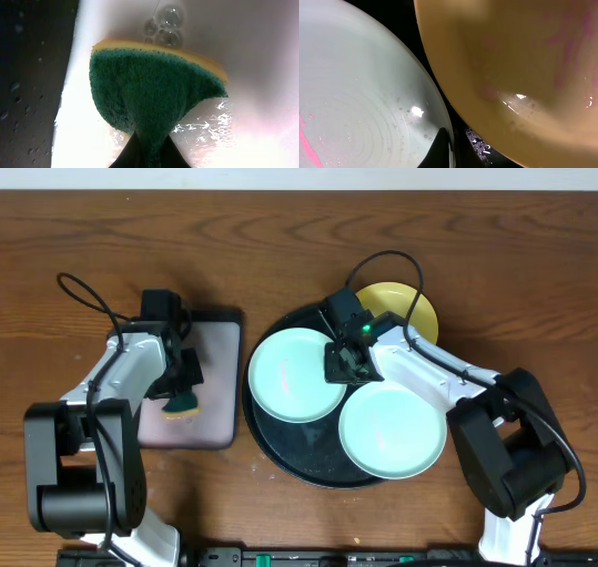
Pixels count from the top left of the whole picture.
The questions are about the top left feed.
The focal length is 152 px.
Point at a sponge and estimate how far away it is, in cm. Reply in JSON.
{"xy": [149, 88], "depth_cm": 7.1}
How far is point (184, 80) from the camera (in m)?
0.072
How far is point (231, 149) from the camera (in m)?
0.098
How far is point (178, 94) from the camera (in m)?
0.072
